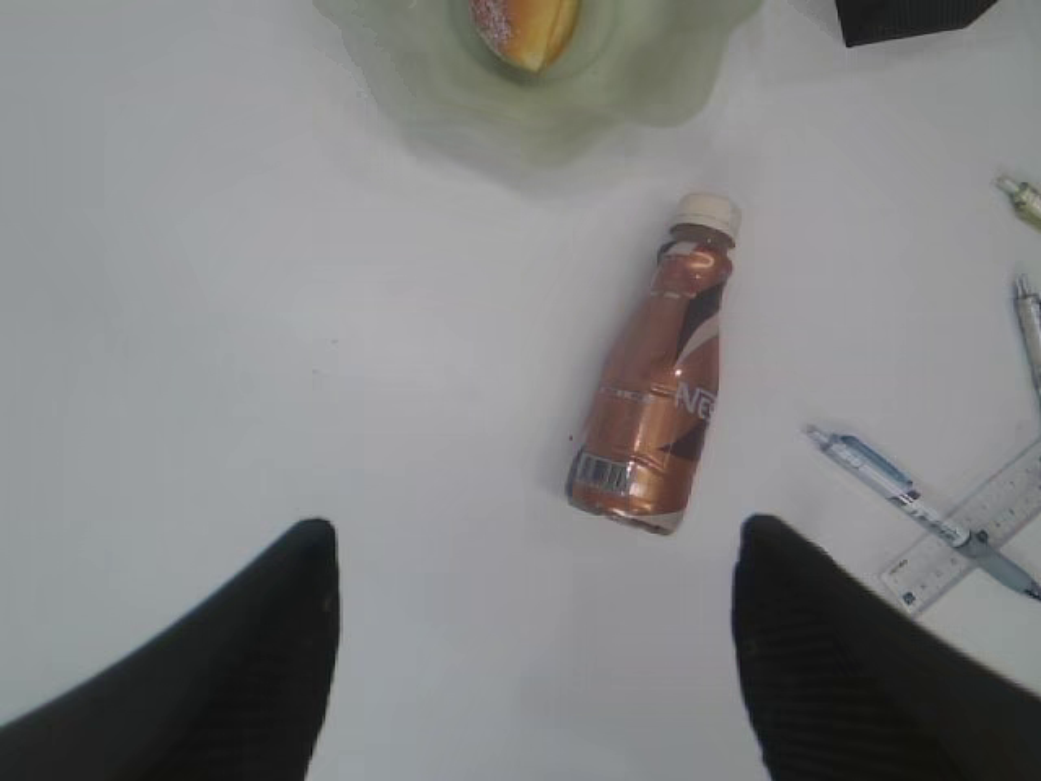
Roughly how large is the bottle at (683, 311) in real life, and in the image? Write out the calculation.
Physical size ≈ 16.3 cm
Edges: (618, 519), (720, 197)
Size in pixels = √((720 − 618)² + (519 − 197)²) = 338 px
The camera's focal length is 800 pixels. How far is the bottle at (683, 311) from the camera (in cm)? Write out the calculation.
Depth = focal length × physical size / size in pixels = 800 × 16.3 / 338 = 38.6 cm
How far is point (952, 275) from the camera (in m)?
0.430
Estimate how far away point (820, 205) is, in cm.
43.1
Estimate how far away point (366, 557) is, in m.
0.408
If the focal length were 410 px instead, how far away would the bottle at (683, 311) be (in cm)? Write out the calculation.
Depth = focal length × physical size / size in pixels = 410 × 16.3 / 338 = 19.8 cm
